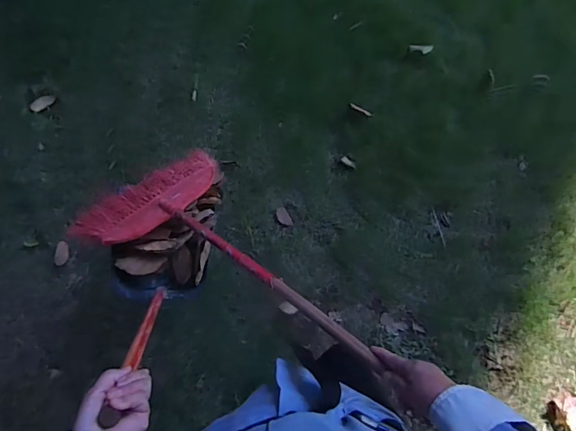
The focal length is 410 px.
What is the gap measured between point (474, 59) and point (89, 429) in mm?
1747

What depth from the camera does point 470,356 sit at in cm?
134.0

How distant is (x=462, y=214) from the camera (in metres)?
1.48

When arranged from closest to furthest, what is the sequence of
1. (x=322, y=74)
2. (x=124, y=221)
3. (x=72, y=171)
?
(x=124, y=221)
(x=72, y=171)
(x=322, y=74)

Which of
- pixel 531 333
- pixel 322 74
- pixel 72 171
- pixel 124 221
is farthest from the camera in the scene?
pixel 322 74

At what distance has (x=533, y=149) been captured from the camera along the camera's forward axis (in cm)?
155.2

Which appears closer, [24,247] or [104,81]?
[24,247]

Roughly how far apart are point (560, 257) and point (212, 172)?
4.033ft

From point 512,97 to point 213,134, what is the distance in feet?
3.82

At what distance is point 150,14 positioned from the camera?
71.19 inches

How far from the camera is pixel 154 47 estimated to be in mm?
1742

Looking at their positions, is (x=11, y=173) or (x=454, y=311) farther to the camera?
(x=11, y=173)

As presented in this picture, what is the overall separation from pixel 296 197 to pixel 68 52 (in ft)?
3.89

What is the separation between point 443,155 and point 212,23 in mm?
1102

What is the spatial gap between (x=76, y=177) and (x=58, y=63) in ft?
1.92

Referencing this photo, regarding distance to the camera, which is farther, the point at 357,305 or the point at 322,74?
the point at 322,74

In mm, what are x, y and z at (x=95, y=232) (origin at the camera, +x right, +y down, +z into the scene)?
(-422, 36, 898)

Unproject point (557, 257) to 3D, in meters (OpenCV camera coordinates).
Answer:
(0.930, 0.146, 1.429)

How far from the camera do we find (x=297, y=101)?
5.377 feet

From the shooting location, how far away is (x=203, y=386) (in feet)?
4.20

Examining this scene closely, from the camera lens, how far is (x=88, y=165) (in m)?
1.53

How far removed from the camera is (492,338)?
1.36m

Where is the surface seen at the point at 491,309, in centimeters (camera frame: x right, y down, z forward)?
(68.1, 31.4, 138.1)
